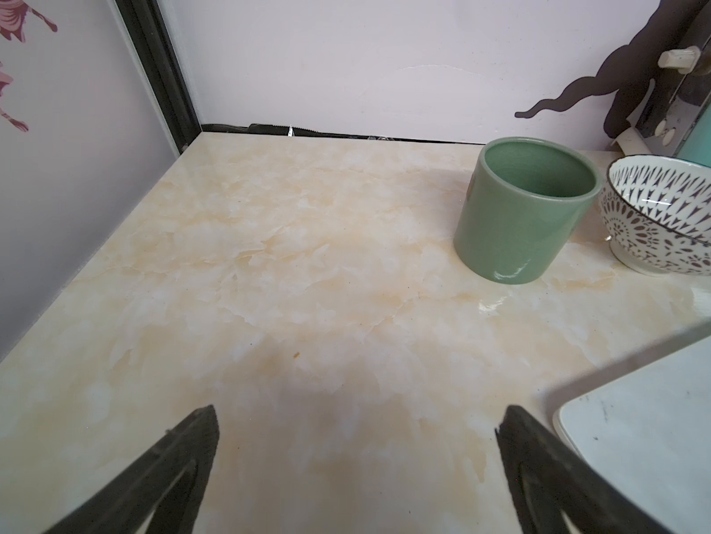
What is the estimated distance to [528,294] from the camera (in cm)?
23.1

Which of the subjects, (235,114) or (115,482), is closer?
(115,482)

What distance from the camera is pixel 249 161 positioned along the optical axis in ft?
1.145

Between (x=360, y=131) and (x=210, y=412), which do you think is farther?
(x=360, y=131)

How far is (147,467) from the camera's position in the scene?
0.227 feet

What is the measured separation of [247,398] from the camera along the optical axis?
0.178 meters

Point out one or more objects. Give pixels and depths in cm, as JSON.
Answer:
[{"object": "glazed green ceramic cup", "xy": [525, 213], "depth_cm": 19.3}, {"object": "cream marbled counter", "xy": [270, 253], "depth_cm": 25.4}]

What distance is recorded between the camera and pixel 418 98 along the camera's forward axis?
392 millimetres

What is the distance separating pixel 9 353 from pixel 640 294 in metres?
0.448

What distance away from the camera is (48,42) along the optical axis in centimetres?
25.2

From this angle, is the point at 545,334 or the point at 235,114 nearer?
the point at 545,334

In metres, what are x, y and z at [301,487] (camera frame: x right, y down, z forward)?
(-0.027, 0.103, 0.152)

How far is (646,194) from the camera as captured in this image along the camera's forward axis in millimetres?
265

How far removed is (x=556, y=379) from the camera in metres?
0.190

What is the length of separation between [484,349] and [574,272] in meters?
0.116

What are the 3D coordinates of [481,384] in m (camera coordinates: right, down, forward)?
(0.078, 0.067, 0.187)

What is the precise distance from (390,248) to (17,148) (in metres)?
0.312

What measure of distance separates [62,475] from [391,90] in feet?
1.449
